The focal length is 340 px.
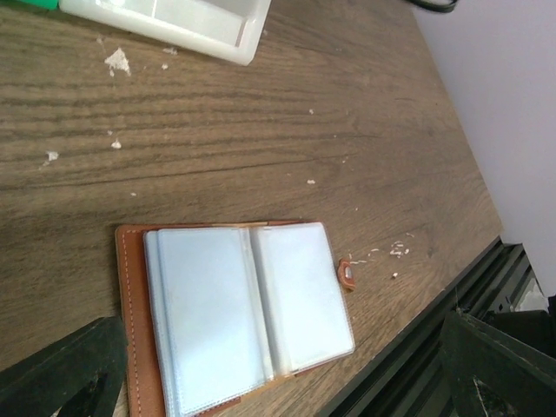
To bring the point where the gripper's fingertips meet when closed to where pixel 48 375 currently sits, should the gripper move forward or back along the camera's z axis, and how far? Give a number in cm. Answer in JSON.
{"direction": "back", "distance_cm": 3.0}

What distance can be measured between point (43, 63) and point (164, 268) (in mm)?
128

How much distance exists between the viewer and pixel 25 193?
158mm

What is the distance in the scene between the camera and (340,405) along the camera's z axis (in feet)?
0.799

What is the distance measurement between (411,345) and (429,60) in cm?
53.7

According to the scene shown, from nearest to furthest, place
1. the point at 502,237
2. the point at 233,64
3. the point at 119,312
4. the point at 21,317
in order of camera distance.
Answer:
the point at 21,317
the point at 119,312
the point at 233,64
the point at 502,237

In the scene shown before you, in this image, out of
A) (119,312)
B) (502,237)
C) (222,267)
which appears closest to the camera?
(119,312)

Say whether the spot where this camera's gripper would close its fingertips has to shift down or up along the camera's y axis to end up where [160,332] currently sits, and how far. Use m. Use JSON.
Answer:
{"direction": "down", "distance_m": 0.025}

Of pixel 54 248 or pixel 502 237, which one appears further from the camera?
pixel 502 237

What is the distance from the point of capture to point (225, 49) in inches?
8.81

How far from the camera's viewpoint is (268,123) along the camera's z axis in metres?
0.284

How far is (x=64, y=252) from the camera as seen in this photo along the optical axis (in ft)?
0.527

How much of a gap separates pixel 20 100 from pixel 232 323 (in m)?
0.160

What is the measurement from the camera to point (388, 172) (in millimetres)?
394

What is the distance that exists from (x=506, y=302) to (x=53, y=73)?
57.9cm

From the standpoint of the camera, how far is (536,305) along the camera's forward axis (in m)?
0.580

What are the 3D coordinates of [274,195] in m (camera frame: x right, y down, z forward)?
(-0.006, -0.012, 0.263)

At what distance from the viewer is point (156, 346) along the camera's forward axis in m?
0.167

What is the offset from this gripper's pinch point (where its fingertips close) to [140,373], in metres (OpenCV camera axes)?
(-0.068, 0.043, 0.067)

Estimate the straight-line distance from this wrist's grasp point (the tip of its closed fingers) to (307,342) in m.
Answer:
0.136

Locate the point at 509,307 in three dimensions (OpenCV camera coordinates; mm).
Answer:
(329, 138, 485)

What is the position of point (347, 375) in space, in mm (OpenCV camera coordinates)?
(49, 124, 255)

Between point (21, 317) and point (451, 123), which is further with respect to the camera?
point (451, 123)

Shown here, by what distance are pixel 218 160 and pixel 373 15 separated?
1.406 ft

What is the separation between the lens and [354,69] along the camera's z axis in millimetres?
419

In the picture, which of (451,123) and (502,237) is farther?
(502,237)

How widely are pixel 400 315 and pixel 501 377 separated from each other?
0.891 ft
